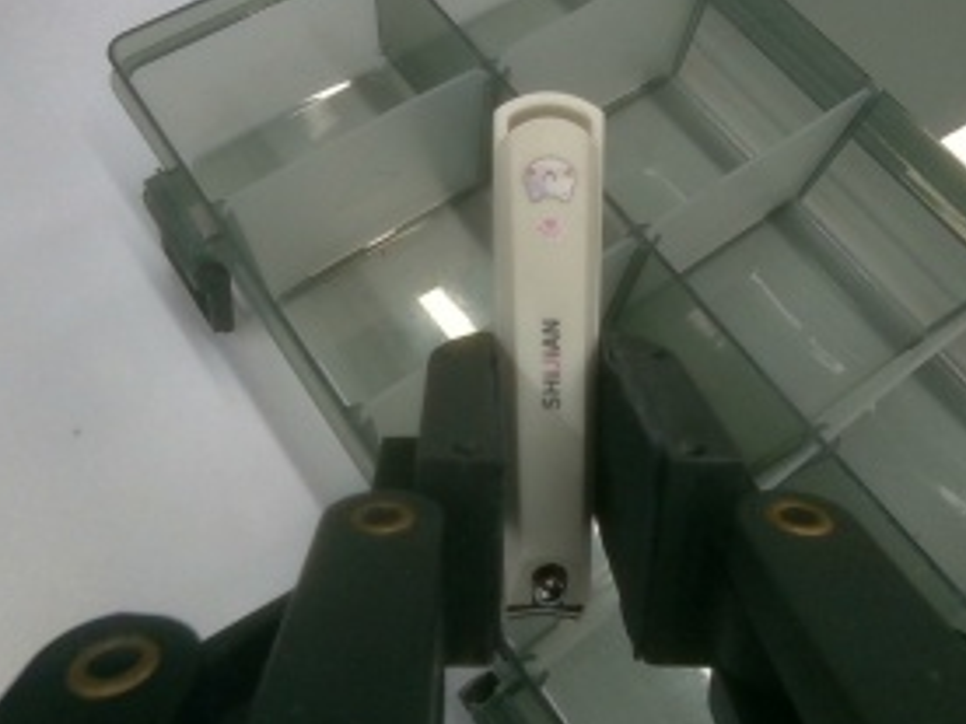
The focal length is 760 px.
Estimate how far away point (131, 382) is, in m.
0.17
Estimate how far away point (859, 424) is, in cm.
17.4
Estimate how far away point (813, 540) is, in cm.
6.4
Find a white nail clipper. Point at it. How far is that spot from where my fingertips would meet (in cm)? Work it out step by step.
Where the fingertips would meet: pixel (534, 390), depth: about 11.2 cm
White nail clipper: pixel (547, 302), depth: about 8.7 cm
Ahead = object depth - fingertip depth = 8.7 - 11.2 = -2.5 cm
Right of the fingertips: about 0.0 cm
Down from the fingertips: about -1.2 cm
Total distance = sqrt(ahead^2 + right^2 + down^2) = sqrt((-2.5)^2 + 0.0^2 + (-1.2)^2) = 2.8 cm
